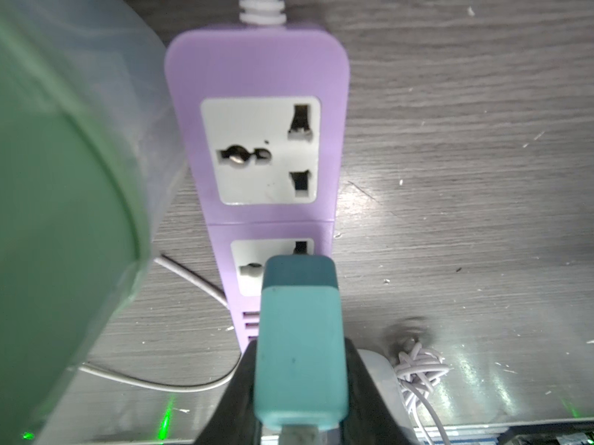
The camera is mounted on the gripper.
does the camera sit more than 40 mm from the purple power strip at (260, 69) Yes.
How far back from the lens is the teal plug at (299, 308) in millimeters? 76 mm.
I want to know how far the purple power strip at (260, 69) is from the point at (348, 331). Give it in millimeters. 178 mm.
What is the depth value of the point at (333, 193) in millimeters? 82 mm.
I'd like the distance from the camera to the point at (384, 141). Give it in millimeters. 103 mm.
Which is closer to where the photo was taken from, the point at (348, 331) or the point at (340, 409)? The point at (340, 409).
